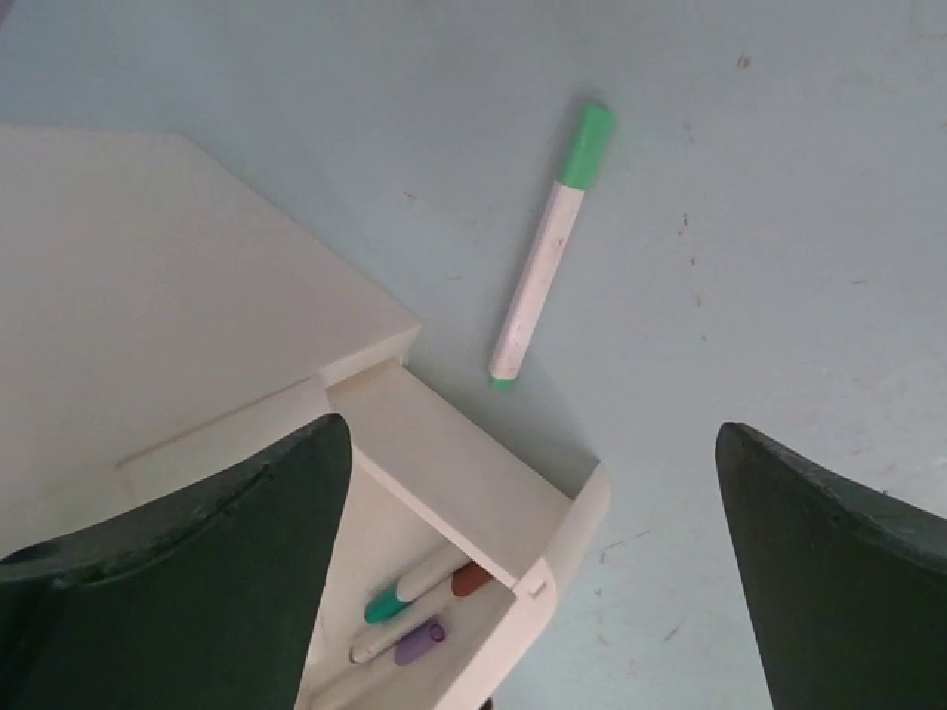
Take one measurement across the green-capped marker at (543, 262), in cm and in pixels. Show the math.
Actual size ~ 12.2 cm
Opposite edges: (496, 387), (603, 105)
Size in the image = sqrt((603 - 496)**2 + (387 - 105)**2) = 302 px
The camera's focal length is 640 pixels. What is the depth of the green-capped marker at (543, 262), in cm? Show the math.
Depth = focal length * actual size / size in the image = 640 * 12.2 / 302 = 25.9 cm
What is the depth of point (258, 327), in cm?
22.8
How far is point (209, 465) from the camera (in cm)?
17.9
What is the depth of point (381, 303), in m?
0.286
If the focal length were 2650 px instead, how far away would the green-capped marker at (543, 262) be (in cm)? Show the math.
Depth = focal length * actual size / size in the image = 2650 * 12.2 / 302 = 107.1 cm
